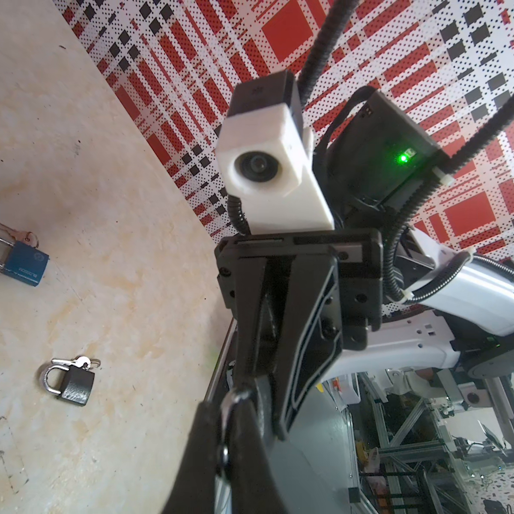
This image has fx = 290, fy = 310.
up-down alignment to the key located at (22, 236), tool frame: Down by 4.0 centimeters
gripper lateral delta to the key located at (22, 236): Left by 22.2 centimeters
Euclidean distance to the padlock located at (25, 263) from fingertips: 29.7 centimeters
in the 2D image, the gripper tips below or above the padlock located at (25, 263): Below
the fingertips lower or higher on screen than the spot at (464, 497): Higher
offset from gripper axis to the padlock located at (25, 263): Left by 20.5 centimeters, down by 5.6 centimeters
